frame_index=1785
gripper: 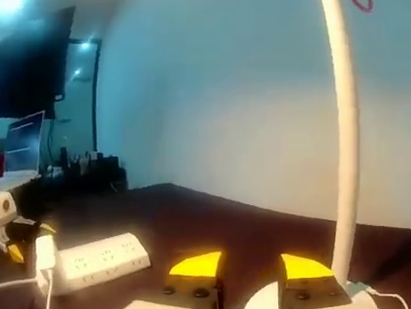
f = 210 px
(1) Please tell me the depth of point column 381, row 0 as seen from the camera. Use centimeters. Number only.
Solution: 23.3
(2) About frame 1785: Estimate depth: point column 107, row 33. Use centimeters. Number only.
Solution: 185.9
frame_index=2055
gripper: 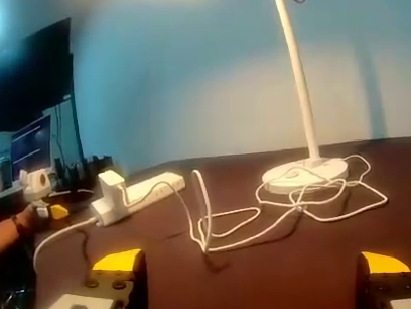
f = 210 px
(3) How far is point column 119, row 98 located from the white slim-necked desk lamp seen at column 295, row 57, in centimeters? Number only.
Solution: 125.8
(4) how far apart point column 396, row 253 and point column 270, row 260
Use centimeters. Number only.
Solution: 10.4
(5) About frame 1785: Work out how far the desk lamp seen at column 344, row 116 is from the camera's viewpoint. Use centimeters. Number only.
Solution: 13.8
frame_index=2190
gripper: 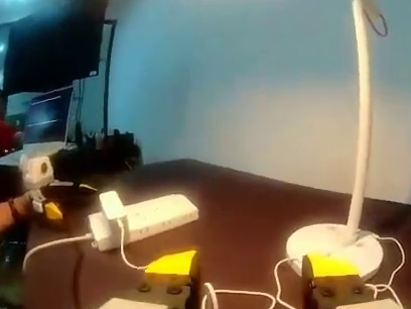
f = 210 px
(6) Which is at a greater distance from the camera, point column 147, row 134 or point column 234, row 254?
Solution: point column 147, row 134
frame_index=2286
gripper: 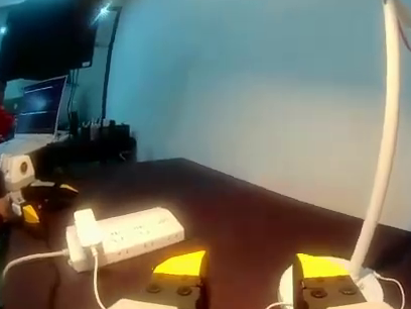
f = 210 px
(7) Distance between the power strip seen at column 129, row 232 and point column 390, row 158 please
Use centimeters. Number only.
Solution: 36.9
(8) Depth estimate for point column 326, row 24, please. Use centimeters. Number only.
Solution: 42.4
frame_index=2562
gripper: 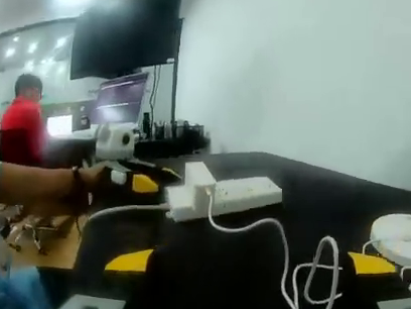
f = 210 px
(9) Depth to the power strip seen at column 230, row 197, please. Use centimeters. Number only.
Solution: 33.8
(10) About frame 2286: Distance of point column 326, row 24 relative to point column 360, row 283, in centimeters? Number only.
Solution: 59.3
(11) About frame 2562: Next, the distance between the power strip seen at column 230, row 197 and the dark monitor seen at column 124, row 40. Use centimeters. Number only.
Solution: 81.5
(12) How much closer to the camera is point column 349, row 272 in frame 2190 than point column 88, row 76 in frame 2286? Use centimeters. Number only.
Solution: 227.9
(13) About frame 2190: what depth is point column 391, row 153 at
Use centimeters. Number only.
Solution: 36.4
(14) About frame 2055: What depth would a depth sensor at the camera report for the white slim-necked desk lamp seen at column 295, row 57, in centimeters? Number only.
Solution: 30.8
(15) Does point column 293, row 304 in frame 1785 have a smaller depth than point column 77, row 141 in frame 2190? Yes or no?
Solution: yes
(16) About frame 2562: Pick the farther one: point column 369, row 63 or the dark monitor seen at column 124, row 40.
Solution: dark monitor seen at column 124, row 40
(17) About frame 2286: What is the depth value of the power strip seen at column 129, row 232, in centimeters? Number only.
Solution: 31.0
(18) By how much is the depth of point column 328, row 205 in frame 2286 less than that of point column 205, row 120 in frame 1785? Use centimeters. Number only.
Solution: 22.3
